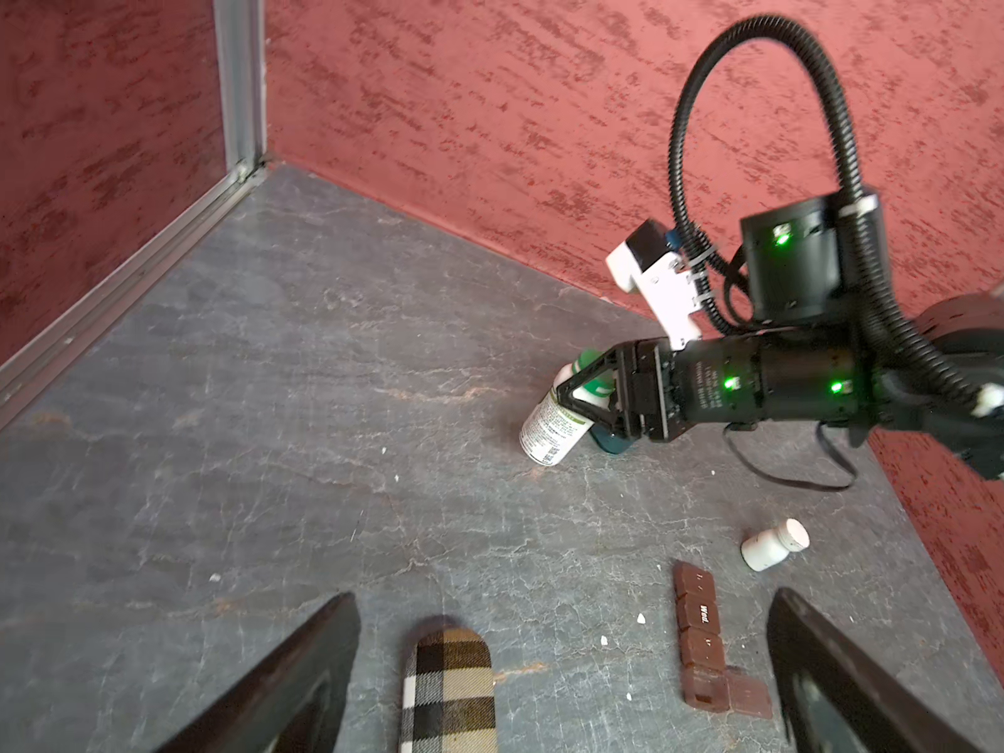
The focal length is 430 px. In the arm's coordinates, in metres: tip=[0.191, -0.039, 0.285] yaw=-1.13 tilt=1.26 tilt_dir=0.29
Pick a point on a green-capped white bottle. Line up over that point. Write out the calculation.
Green-capped white bottle: at (549, 425)
Spot straight below the gripper: (375, 747)
Error right in the picture ≈ 0.078 m
Error up in the picture ≈ 0.202 m
Picture right, in the arm's axes = (cos(yaw), sin(yaw)) = (cos(-1.13), sin(-1.13)) = (0.427, -0.904)
Picture up, in the arm's axes = (-sin(yaw), cos(yaw)) = (0.904, 0.427)
Move = error right × picture right + error up × picture up = 0.078 × (0.427, -0.904) + 0.202 × (0.904, 0.427) = (0.216, 0.016) m
Target = tip + move = (0.191, -0.039) + (0.216, 0.016) = (0.407, -0.023) m
Distance to move = √(0.216² + 0.016²) = 0.217 m
Lined up before the move (within 0.02 m)? 0.217 ≥ 0.02, so no
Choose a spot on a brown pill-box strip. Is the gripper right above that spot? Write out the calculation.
Brown pill-box strip: at (701, 642)
Spot straight below the gripper: (375, 747)
Error right in the picture ≈ 0.270 m
Error up in the picture ≈ 0.077 m
Picture right, in the arm's axes = (cos(yaw), sin(yaw)) = (cos(-1.13), sin(-1.13)) = (0.427, -0.904)
Picture up, in the arm's axes = (-sin(yaw), cos(yaw)) = (0.904, 0.427)
Move = error right × picture right + error up × picture up = 0.270 × (0.427, -0.904) + 0.077 × (0.904, 0.427) = (0.185, -0.211) m
Target = tip + move = (0.191, -0.039) + (0.185, -0.211) = (0.376, -0.250) m
Distance to move = √(0.185² + (-0.211)²) = 0.281 m
Lined up (within 0.02 m)? 0.281 ≥ 0.02, so no
